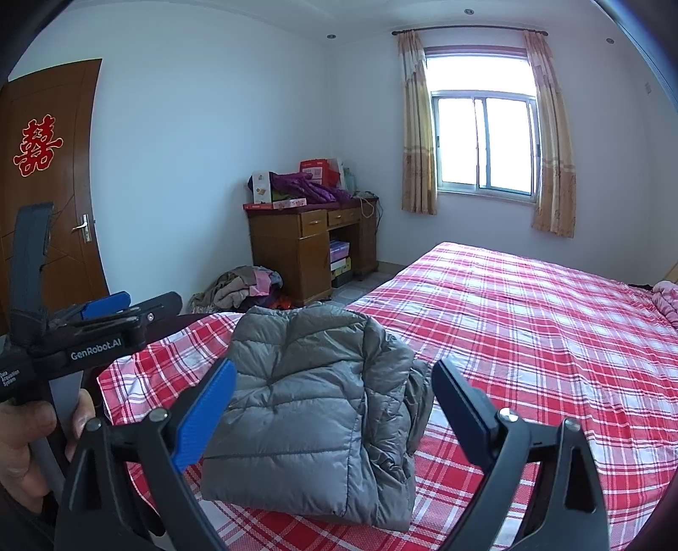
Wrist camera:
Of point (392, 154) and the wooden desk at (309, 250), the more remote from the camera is point (392, 154).
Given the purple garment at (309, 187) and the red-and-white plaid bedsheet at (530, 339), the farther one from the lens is the purple garment.
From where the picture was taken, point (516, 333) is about 1.6 feet away.
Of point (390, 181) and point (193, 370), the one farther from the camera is point (390, 181).
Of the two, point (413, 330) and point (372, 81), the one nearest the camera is point (413, 330).
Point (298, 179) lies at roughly 6.2 feet from the camera.
